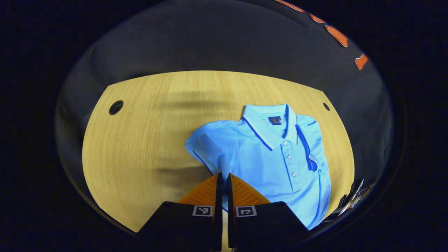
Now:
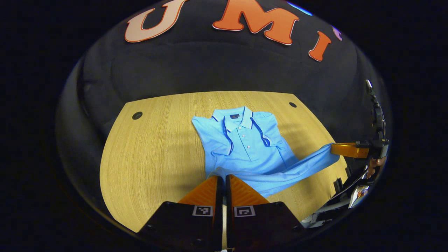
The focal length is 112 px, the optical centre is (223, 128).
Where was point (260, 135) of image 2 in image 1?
[305, 155]
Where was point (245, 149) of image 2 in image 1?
[289, 178]
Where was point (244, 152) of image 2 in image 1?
[288, 183]
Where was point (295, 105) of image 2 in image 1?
[328, 108]
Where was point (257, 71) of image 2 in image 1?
[302, 58]
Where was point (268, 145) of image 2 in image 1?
[312, 170]
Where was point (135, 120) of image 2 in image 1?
[112, 116]
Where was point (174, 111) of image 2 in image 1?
[173, 100]
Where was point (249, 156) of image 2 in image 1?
[292, 188]
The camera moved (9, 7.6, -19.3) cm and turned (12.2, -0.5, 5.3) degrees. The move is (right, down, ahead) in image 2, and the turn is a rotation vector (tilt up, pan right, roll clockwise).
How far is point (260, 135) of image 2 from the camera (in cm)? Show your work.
Match in image 1: (305, 155)
Lens distortion: too large to triangulate
Estimated depth ~ 39.9 cm
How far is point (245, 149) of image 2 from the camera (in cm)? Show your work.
Match in image 1: (289, 178)
Lens distortion: too large to triangulate
Estimated depth ~ 35.0 cm
